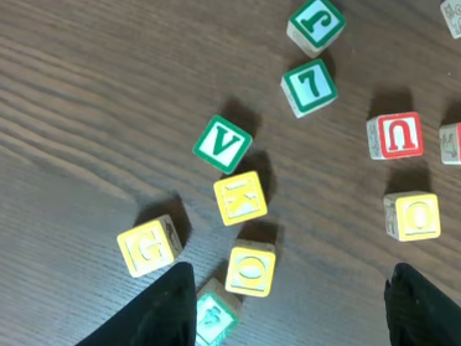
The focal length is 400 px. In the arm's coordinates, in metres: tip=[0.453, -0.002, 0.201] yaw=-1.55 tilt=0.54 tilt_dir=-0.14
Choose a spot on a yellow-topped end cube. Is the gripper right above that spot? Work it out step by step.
Yellow-topped end cube: at (412, 206)
Where the gripper would land: (262, 214)
Gap right in the picture ≈ 0.102 m
Gap up in the picture ≈ 0.006 m
Picture right, in the arm's axes = (cos(yaw), sin(yaw)) = (cos(-1.55), sin(-1.55)) = (0.021, -1.000)
Picture up, in the arm's axes = (-sin(yaw), cos(yaw)) = (1.000, 0.021)
Move = gap right × picture right + gap up × picture up = 0.102 × (0.021, -1.000) + 0.006 × (1.000, 0.021) = (0.008, -0.102) m
New position = tip + move = (0.453, -0.002) + (0.008, -0.102) = (0.461, -0.104) m
Distance to move = √(0.008² + (-0.102)²) = 0.102 m
Lined up (within 0.02 m)? 0.102 ≥ 0.02, so no
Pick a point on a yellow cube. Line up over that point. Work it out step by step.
Yellow cube: at (238, 189)
Where the gripper would land: (262, 214)
Gap right in the picture ≈ -0.017 m
Gap up in the picture ≈ 0.017 m
Picture right, in the arm's axes = (cos(yaw), sin(yaw)) = (cos(-1.55), sin(-1.55)) = (0.021, -1.000)
Picture up, in the arm's axes = (-sin(yaw), cos(yaw)) = (1.000, 0.021)
Move = gap right × picture right + gap up × picture up = -0.017 × (0.021, -1.000) + 0.017 × (1.000, 0.021) = (0.017, 0.017) m
New position = tip + move = (0.453, -0.002) + (0.017, 0.017) = (0.470, 0.015) m
Distance to move = √(0.017² + 0.017²) = 0.024 m
Already lined up (within 0.02 m)? 0.024 ≥ 0.02, so no
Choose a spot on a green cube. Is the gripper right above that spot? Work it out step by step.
Green cube: at (224, 141)
Where the gripper would land: (262, 214)
Gap right in the picture ≈ -0.026 m
Gap up in the picture ≈ 0.049 m
Picture right, in the arm's axes = (cos(yaw), sin(yaw)) = (cos(-1.55), sin(-1.55)) = (0.021, -1.000)
Picture up, in the arm's axes = (-sin(yaw), cos(yaw)) = (1.000, 0.021)
Move = gap right × picture right + gap up × picture up = -0.026 × (0.021, -1.000) + 0.049 × (1.000, 0.021) = (0.048, 0.027) m
New position = tip + move = (0.453, -0.002) + (0.048, 0.027) = (0.501, 0.025) m
Distance to move = √(0.048² + 0.027²) = 0.055 m
Lined up (within 0.02 m)? 0.055 ≥ 0.02, so no
